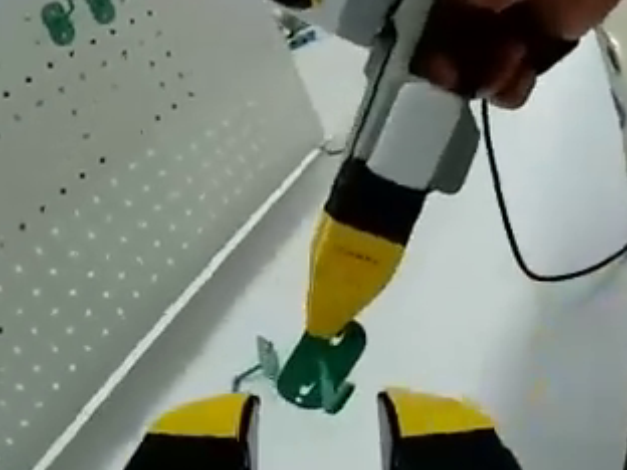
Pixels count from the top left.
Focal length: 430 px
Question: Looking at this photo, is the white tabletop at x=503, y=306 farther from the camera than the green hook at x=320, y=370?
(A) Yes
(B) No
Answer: (A) Yes

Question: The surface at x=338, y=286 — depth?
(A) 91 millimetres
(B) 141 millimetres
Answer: (B) 141 millimetres

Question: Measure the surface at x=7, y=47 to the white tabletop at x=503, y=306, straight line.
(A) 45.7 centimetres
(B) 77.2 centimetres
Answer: (A) 45.7 centimetres

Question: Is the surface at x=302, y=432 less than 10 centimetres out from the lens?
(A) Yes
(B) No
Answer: (B) No

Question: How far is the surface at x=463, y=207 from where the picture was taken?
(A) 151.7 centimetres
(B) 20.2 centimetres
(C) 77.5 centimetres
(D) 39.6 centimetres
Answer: (D) 39.6 centimetres

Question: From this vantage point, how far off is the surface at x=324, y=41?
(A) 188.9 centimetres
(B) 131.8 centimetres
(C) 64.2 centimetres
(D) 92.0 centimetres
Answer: (B) 131.8 centimetres

